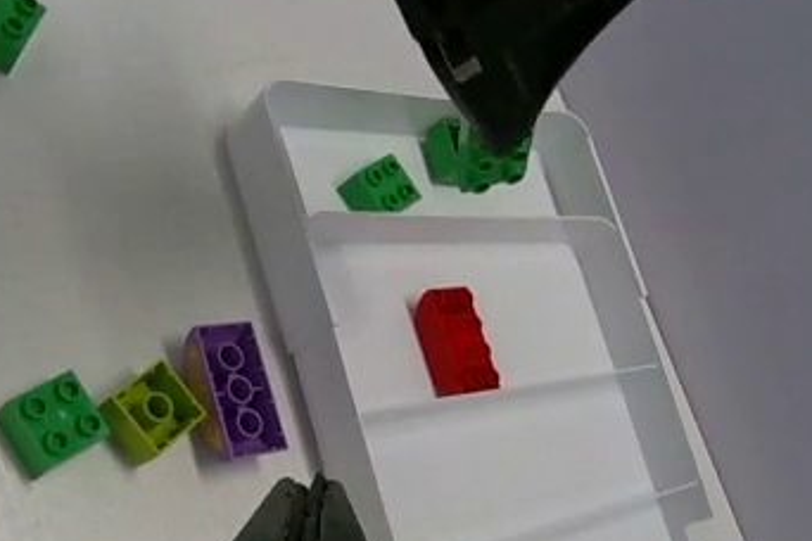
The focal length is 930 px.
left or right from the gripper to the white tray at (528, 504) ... Right
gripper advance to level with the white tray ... 21.2 cm
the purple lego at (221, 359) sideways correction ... Left 5.4 cm
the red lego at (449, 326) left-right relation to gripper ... Right
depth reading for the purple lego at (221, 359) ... 43.6 cm
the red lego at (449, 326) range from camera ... 51.8 cm
